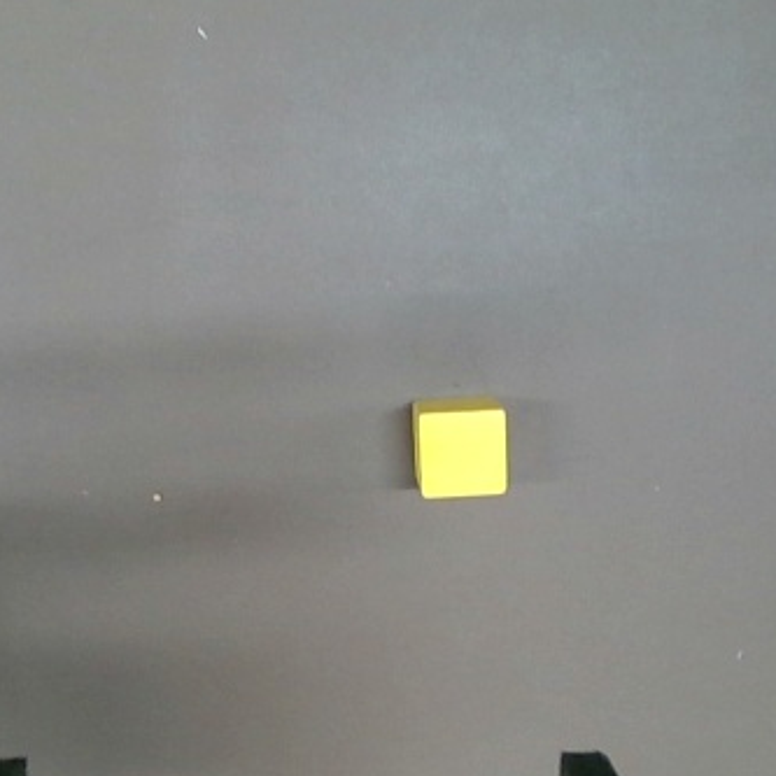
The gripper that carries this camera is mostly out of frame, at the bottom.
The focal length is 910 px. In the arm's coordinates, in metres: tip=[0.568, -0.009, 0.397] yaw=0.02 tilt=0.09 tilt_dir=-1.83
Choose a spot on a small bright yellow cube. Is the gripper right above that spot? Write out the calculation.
Small bright yellow cube: pixel (455, 429)
Where the gripper would land: (347, 408)
Offset right in the image ≈ 0.062 m
Offset up in the image ≈ -0.005 m
Image right, in the arm's axes = (cos(yaw), sin(yaw)) = (cos(0.02), sin(0.02)) = (1.000, 0.020)
Image up, in the arm's axes = (-sin(yaw), cos(yaw)) = (-0.020, 1.000)
Move = offset right × image right + offset up × image up = 0.062 × (1.000, 0.020) + (-0.005) × (-0.020, 1.000) = (0.062, -0.004) m
Target = tip + move = (0.568, -0.009) + (0.062, -0.004) = (0.630, -0.013) m
Distance to move = √(0.062² + (-0.004)²) = 0.062 m
Lined up (within 0.02 m)? 0.062 ≥ 0.02, so no
